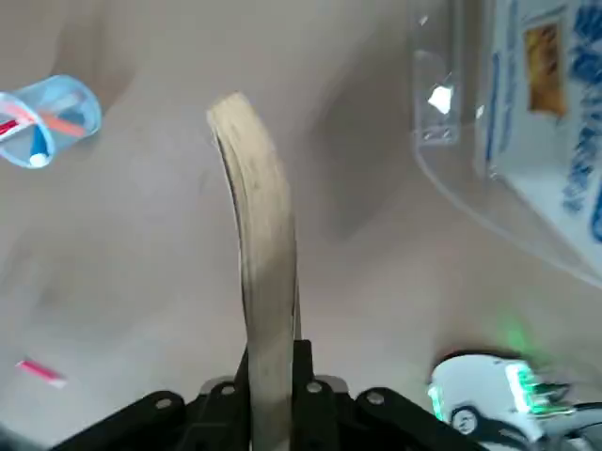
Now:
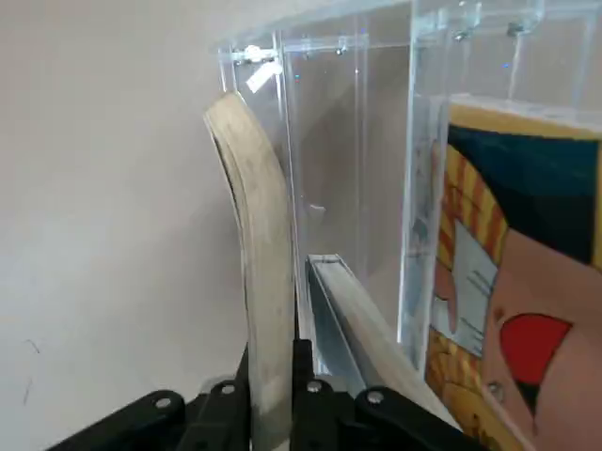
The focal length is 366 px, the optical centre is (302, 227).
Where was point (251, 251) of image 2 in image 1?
moved
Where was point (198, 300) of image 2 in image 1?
[349, 70]
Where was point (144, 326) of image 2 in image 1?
[297, 106]
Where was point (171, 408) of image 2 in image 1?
on the gripper
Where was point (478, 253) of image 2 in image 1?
out of view
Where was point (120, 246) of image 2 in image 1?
[278, 15]
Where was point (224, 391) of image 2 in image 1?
on the gripper
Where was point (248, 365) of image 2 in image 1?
on the gripper
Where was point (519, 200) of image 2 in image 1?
moved
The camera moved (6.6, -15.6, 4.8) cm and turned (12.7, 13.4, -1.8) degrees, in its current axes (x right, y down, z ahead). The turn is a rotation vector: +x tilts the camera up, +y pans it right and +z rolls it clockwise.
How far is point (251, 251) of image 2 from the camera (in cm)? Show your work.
Same point in image 1: it moved, so can't triangulate
Estimated depth ≈ 11.6 cm
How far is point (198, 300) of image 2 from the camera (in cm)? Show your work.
Same point in image 1: (349, 70)
Lens distortion: small
Without the rotation = (349, 70) rotated by (-12.7, -13.4, 1.8) degrees = (266, 160)
Disparity in y = 160 - 300 = -140 px
Pixels from centre = 160 - 227 = -67 px
Depth = (focal length · move down - pixels from centre · move ahead) / disparity = (366 · (-15.6) - (-67) · 4.8) / (-140) = (-5709.6 - (-321.6)) / (-140) = -5388 / (-140) = 38.5 cm
